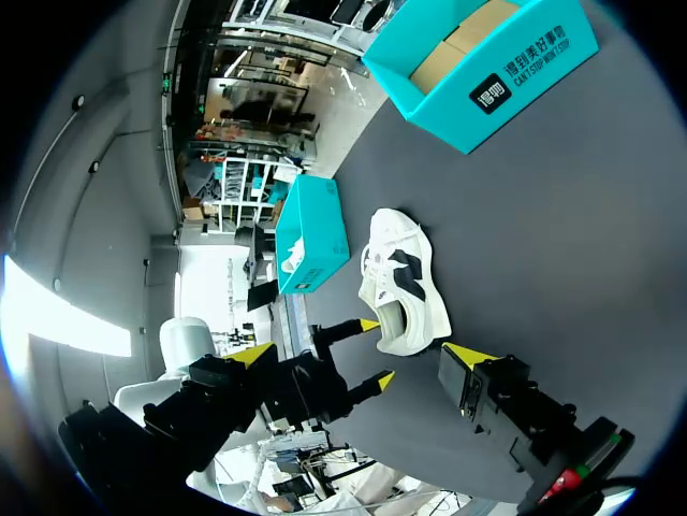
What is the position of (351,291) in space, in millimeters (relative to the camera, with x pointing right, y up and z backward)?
(-26, -78, -650)

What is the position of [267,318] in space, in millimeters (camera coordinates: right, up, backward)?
(-877, -510, -1969)

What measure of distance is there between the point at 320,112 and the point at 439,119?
12.673 feet

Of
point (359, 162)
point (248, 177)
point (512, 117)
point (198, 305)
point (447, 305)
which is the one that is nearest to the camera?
point (512, 117)

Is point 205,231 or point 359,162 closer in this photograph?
point 359,162

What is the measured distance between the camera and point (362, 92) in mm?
2076

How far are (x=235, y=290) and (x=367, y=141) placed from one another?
4.61 metres

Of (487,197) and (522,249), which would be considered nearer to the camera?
(522,249)

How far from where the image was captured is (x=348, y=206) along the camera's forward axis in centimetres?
66.6

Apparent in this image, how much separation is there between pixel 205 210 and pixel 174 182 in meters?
1.01

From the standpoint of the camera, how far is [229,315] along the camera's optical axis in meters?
3.61

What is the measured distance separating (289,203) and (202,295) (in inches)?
178.04

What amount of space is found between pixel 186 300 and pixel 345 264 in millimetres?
4866

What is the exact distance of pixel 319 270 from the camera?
69.5 centimetres

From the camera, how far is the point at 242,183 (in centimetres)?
326.2

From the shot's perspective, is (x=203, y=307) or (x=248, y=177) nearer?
(x=248, y=177)

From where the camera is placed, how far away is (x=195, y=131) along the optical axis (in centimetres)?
221.0

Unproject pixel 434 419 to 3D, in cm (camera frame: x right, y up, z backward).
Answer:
(15.0, -31.6, -36.4)

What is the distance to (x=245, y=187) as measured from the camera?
3580 millimetres

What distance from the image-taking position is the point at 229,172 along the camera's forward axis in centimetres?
293.6

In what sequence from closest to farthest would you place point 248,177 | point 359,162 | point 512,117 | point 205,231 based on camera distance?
point 512,117 → point 359,162 → point 248,177 → point 205,231

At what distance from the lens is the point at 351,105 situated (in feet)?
7.50

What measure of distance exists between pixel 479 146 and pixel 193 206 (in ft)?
16.58
